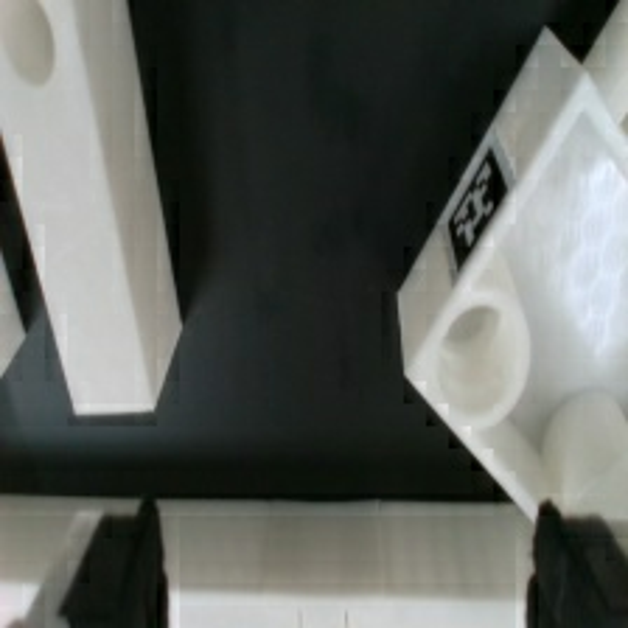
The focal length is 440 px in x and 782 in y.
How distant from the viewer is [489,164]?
0.468 feet

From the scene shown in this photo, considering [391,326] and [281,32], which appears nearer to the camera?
[281,32]

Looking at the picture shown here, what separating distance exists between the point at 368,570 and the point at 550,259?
0.101 meters

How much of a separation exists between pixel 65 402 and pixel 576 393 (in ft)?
0.728

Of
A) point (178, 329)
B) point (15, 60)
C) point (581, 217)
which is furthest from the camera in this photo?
point (178, 329)

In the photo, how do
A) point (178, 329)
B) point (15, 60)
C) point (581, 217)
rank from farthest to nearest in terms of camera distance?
point (178, 329)
point (581, 217)
point (15, 60)

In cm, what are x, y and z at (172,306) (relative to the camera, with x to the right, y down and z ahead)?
(-5.9, 0.0, 17.8)

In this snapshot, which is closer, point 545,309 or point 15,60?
point 15,60

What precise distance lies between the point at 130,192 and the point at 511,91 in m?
0.128

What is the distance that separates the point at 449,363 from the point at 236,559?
0.103 metres

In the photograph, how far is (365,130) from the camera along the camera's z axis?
155 mm

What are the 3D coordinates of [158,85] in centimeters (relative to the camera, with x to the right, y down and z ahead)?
(-5.6, -4.4, 15.6)

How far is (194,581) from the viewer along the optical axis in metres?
0.189

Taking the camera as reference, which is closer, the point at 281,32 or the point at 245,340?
the point at 281,32

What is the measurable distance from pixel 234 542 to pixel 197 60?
0.117 meters

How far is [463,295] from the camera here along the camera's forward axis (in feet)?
0.454

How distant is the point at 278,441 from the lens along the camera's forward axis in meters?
0.201

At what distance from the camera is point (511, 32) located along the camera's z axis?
0.467ft

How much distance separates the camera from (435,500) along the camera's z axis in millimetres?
205

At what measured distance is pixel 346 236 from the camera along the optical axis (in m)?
0.168

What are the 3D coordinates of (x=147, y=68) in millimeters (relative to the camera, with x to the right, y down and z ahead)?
(-59, -47, 154)

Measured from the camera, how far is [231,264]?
17.6 cm

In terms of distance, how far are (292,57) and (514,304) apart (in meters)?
0.085
